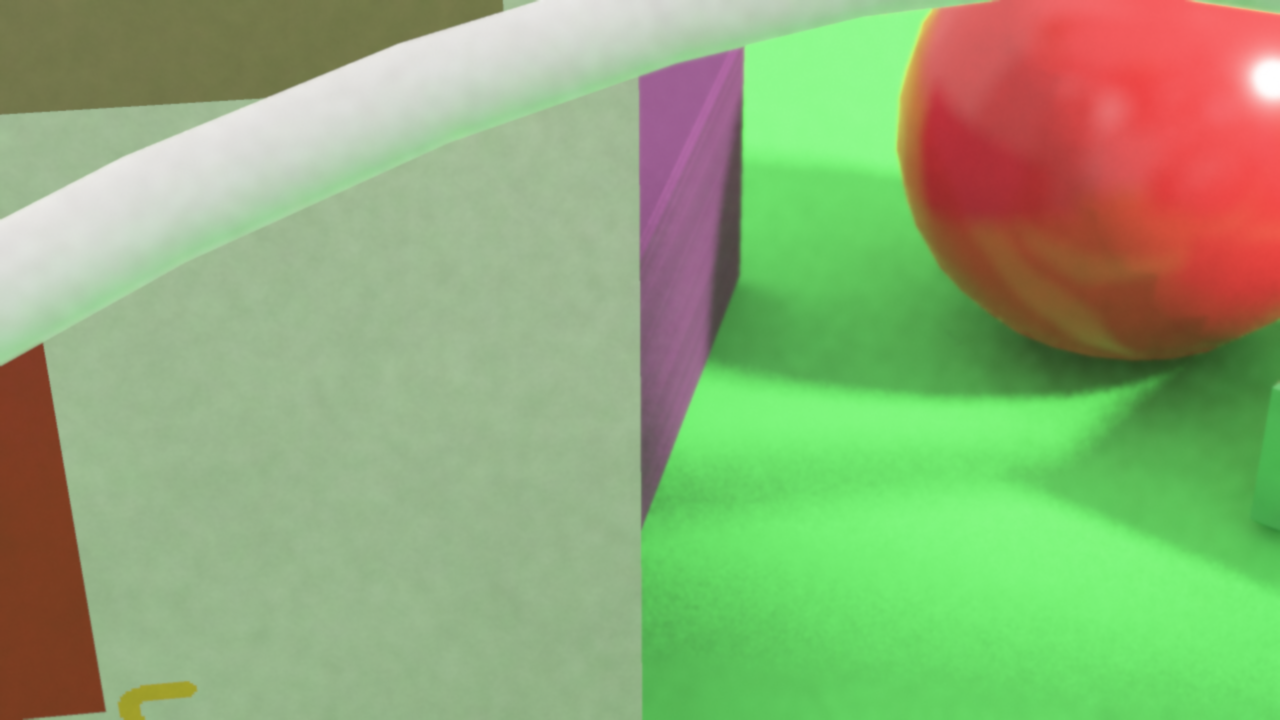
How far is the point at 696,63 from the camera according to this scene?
379mm

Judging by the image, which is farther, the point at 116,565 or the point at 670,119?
the point at 670,119

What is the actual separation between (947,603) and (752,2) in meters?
0.17

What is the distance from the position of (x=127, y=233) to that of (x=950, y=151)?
0.778ft

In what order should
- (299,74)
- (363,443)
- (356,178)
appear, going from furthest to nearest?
1. (363,443)
2. (299,74)
3. (356,178)

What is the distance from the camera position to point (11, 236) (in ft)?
0.47

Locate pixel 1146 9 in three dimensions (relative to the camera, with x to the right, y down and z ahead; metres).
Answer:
(0.079, -0.055, 0.350)

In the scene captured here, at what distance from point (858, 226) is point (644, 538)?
4.29 inches

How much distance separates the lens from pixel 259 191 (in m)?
0.15

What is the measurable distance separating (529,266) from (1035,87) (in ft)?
0.46

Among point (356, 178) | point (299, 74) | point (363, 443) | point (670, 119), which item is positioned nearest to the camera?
point (356, 178)

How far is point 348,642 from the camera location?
0.26 meters

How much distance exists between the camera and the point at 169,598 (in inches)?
10.10

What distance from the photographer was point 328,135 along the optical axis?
156 millimetres

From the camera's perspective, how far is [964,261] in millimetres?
374

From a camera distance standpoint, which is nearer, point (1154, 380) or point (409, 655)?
point (409, 655)

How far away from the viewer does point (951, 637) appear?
1.080ft

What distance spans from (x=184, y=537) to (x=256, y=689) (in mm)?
24

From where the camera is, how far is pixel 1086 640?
1.078 feet

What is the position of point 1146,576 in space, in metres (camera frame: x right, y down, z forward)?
(0.077, 0.033, 0.341)

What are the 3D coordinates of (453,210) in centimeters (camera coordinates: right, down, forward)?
(-2.0, -1.6, 23.5)
